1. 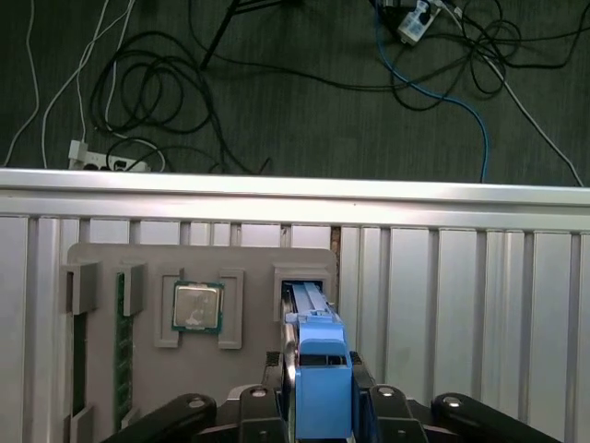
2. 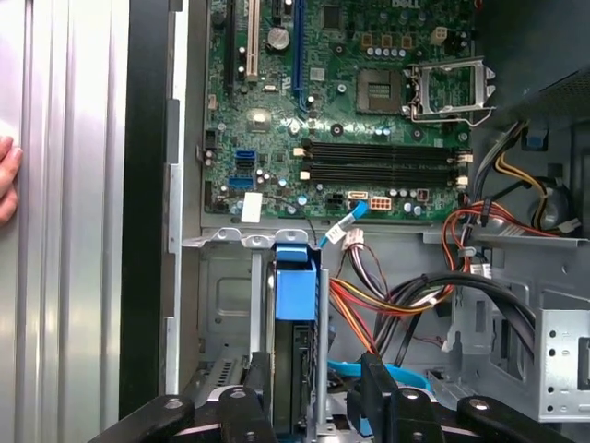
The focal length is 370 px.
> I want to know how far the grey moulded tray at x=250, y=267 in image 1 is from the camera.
about 28.2 centimetres
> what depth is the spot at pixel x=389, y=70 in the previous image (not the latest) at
about 114.5 centimetres
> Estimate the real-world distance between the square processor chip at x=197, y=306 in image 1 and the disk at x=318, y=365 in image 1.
about 16.2 centimetres
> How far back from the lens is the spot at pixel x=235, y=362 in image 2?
about 33.2 centimetres
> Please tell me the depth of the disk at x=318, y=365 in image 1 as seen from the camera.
about 13.0 centimetres
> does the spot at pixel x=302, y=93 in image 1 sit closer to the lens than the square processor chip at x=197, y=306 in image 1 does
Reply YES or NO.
NO
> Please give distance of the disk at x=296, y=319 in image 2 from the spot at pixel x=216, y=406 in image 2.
about 9.3 centimetres
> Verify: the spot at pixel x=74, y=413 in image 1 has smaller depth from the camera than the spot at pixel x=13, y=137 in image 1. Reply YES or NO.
YES
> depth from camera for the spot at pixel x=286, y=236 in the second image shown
about 19.4 centimetres
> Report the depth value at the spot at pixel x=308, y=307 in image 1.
about 17.8 centimetres
